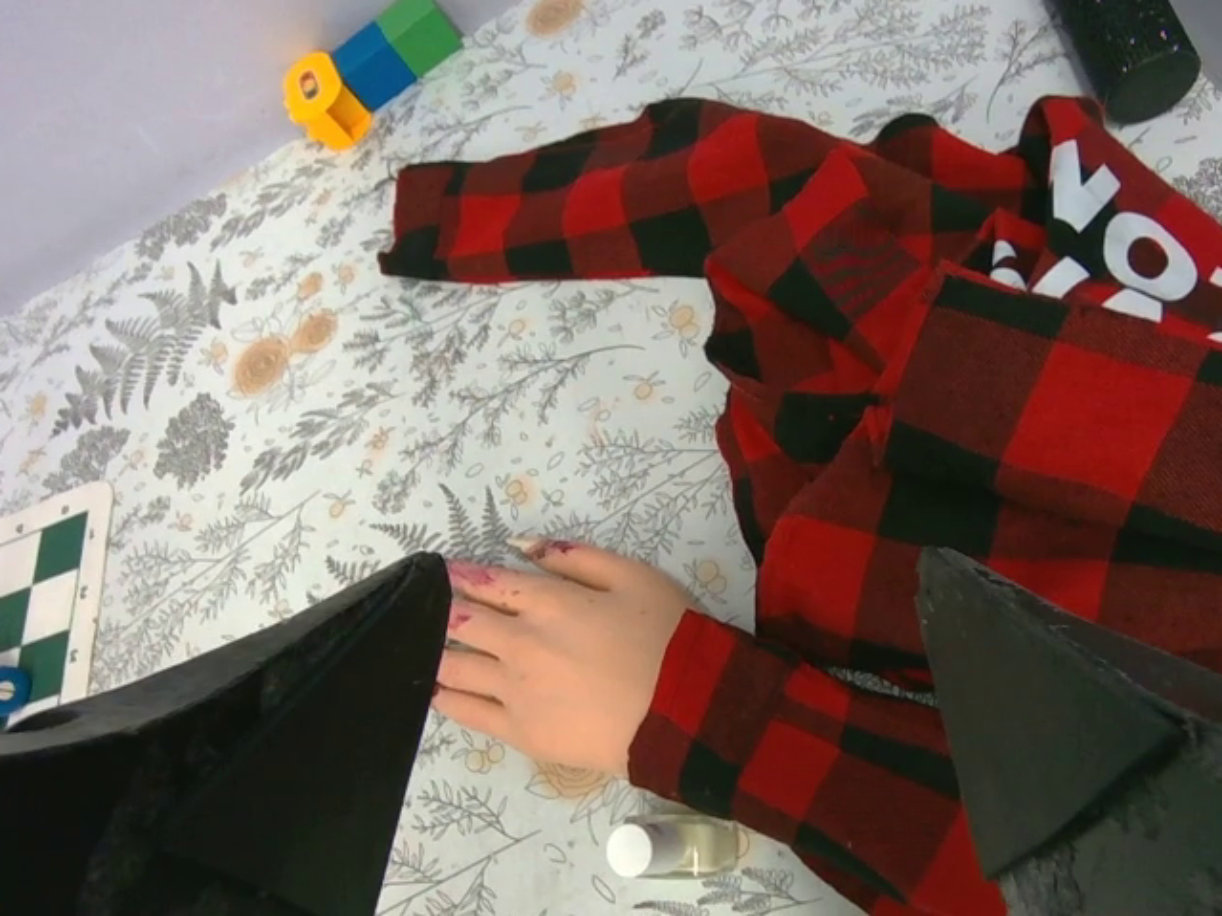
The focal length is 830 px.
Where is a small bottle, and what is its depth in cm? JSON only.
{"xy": [685, 842], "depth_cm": 28.1}
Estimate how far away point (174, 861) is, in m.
0.071
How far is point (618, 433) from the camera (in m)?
0.394
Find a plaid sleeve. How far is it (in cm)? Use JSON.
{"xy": [792, 754], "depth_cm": 26.0}
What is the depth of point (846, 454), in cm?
30.9
